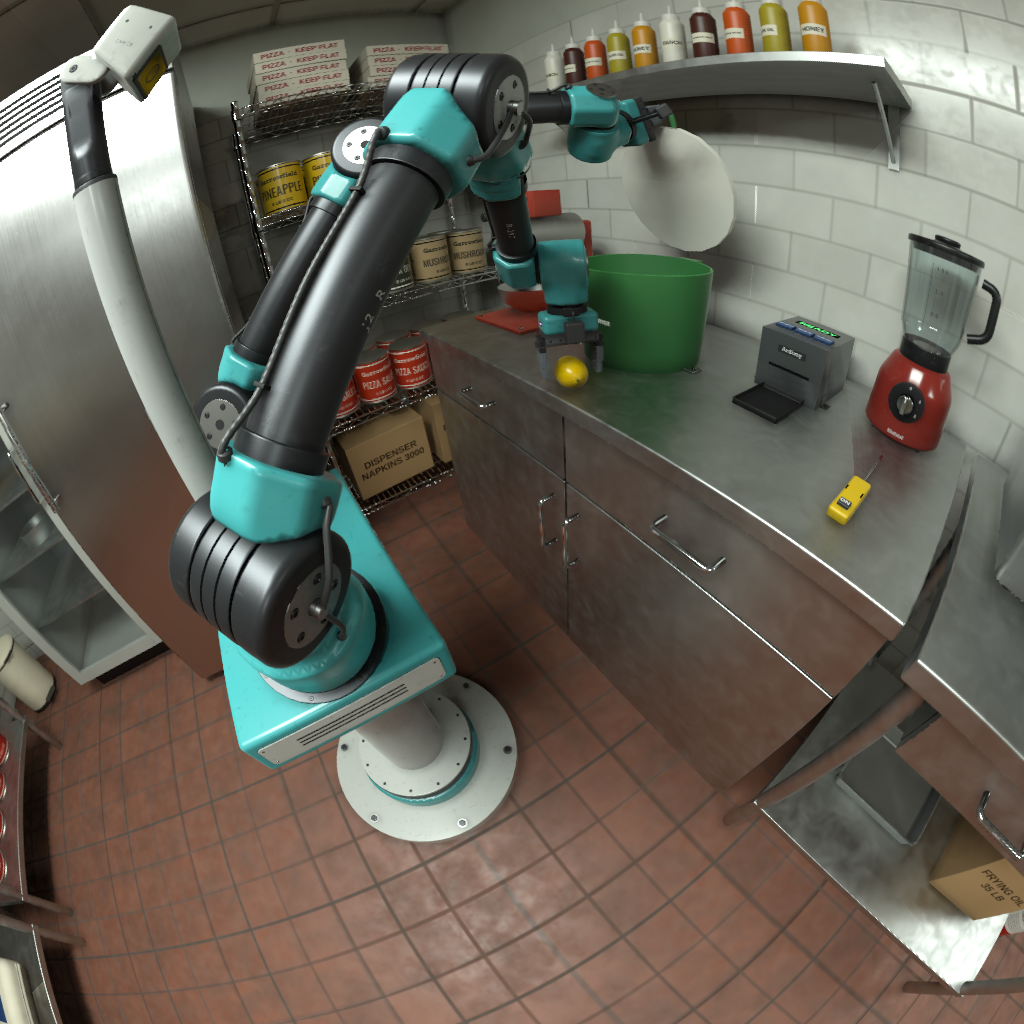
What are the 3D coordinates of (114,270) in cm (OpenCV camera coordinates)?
(-38.9, -23.6, 25.2)

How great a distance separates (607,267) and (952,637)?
0.956m

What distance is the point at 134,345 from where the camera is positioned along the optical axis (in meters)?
0.304

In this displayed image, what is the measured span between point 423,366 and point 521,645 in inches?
43.96

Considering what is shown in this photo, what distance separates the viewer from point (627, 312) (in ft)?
2.370

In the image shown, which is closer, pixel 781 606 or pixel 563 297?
pixel 781 606

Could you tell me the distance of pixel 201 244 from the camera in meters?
0.697

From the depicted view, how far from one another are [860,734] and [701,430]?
0.527 m

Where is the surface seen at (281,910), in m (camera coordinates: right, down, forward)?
(-0.643, 1.111, 0.729)

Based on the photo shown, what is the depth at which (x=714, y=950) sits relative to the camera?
593 mm

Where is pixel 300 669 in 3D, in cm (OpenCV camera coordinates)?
(-20.3, 15.1, 36.7)

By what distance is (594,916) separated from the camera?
0.732m

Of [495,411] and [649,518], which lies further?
[495,411]

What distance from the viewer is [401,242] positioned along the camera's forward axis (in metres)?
0.282

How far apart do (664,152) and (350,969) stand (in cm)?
203.3

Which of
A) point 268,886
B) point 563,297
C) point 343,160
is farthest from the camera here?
point 268,886

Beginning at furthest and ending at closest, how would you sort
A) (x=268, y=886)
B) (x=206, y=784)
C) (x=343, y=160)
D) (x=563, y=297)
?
(x=206, y=784), (x=268, y=886), (x=563, y=297), (x=343, y=160)

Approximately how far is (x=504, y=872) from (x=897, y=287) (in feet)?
5.307

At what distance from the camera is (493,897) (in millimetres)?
797

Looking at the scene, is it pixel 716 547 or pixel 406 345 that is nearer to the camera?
pixel 716 547

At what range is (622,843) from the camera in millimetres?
877

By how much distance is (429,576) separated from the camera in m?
1.668

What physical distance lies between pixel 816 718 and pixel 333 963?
1.561 meters
